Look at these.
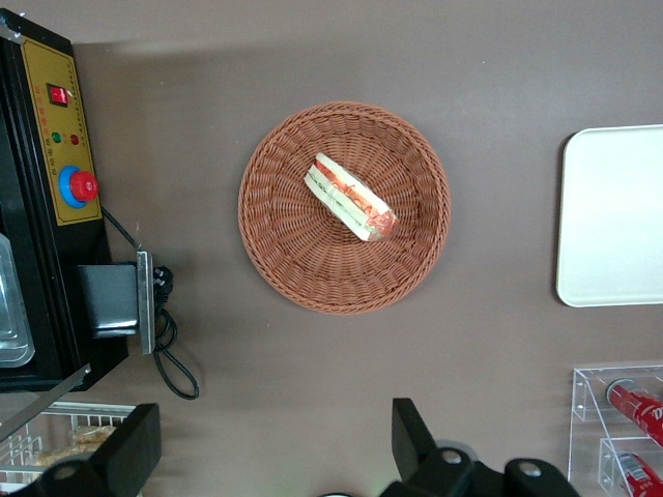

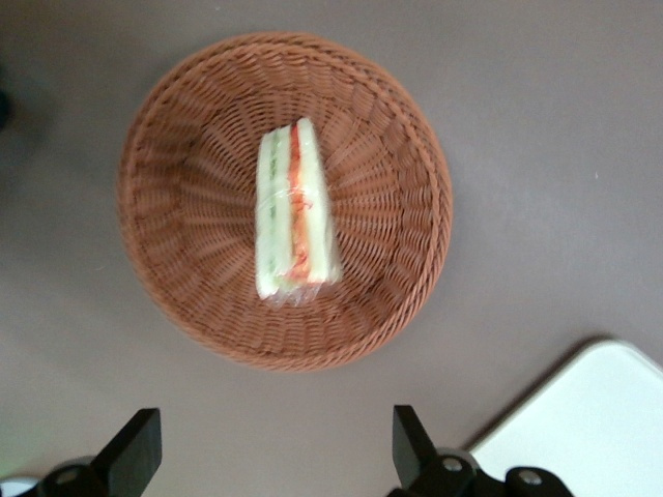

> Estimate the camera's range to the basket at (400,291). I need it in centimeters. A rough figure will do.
~36 cm
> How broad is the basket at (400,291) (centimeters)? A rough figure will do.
~29 cm
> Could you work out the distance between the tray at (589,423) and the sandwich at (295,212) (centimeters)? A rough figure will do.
~39 cm
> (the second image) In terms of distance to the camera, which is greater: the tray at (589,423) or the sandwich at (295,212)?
The tray
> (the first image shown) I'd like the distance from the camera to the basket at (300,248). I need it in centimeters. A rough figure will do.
~61 cm
